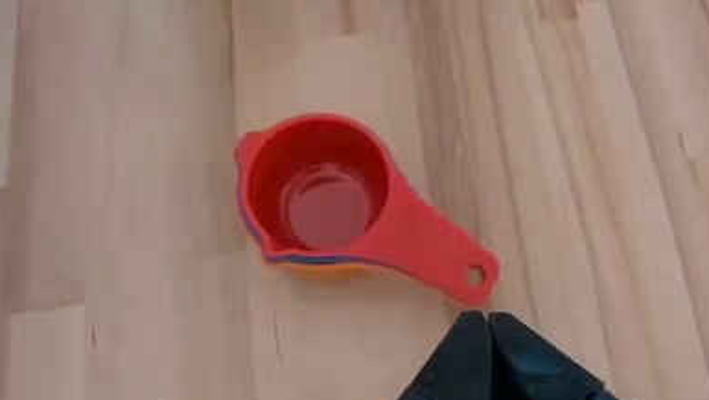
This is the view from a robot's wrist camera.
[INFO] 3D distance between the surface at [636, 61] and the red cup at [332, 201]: 22.2 centimetres.
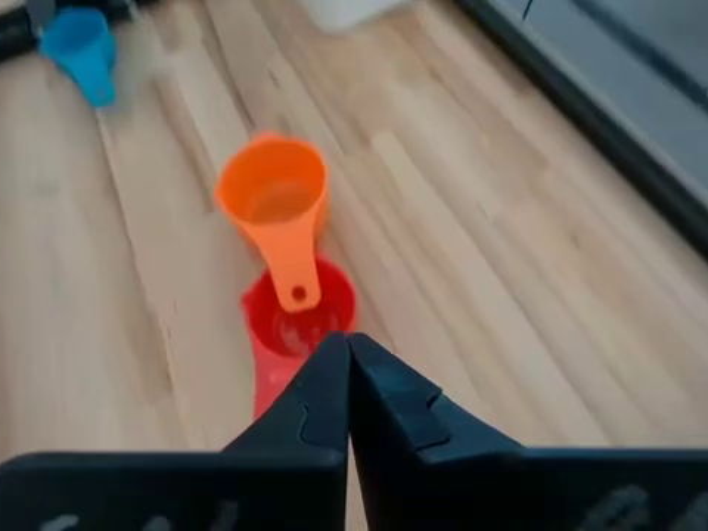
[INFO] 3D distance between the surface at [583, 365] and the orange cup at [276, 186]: 26.6 centimetres.
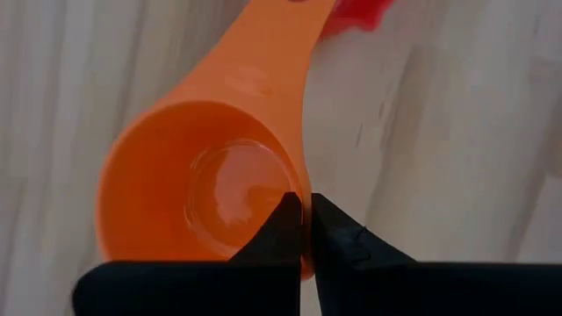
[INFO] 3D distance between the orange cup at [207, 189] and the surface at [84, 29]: 10.9 centimetres.
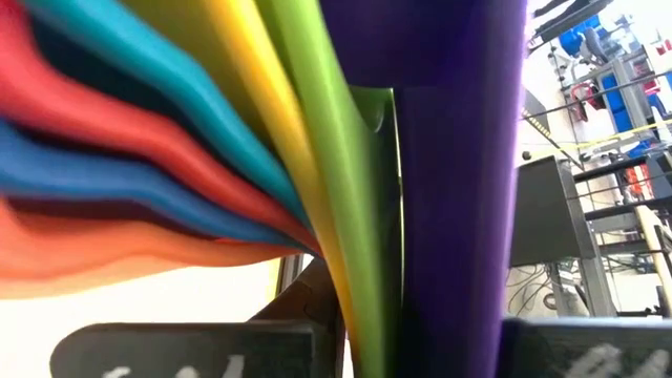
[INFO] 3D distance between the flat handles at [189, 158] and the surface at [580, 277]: 267.8 centimetres.
